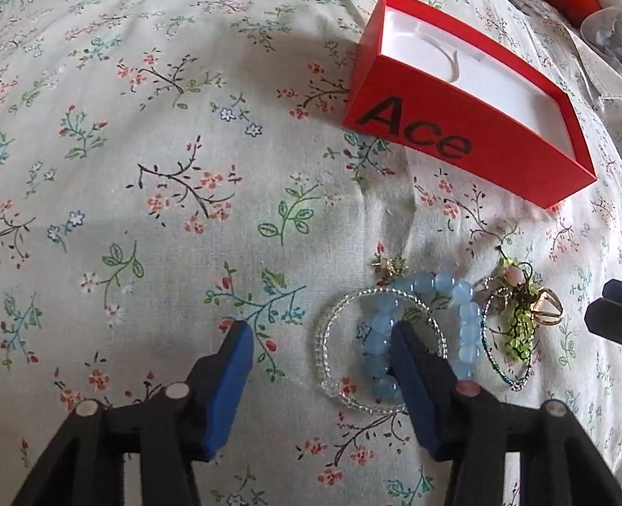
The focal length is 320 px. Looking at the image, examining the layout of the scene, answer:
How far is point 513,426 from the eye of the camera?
62 mm

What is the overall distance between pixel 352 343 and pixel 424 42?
19.3 centimetres

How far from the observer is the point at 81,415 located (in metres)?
0.059

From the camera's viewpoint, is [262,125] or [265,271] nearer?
[265,271]

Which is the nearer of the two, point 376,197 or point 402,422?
point 402,422

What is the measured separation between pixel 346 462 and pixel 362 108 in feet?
0.598

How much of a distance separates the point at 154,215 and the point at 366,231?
0.107 metres

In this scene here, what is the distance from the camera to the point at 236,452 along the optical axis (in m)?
0.118

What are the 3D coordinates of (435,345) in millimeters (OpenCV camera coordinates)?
(65, 48, 153)

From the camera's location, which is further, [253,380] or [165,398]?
[253,380]

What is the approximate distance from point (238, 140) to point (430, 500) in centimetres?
22.2

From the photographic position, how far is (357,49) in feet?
0.635

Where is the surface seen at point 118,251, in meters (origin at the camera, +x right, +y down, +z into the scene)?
(-0.090, -0.001, 0.131)

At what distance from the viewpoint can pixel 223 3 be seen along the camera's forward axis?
0.213 m

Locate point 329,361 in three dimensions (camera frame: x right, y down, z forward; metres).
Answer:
(0.008, 0.050, 0.143)

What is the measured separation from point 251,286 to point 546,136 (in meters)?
0.226

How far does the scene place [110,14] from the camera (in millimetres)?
182

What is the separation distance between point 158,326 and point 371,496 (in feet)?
0.425

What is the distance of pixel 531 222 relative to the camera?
185 millimetres

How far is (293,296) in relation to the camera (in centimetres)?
14.7

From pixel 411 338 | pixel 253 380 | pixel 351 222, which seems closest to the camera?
pixel 411 338

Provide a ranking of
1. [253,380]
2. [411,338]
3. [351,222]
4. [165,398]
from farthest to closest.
[351,222]
[253,380]
[411,338]
[165,398]

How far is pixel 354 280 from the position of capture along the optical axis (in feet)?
0.516
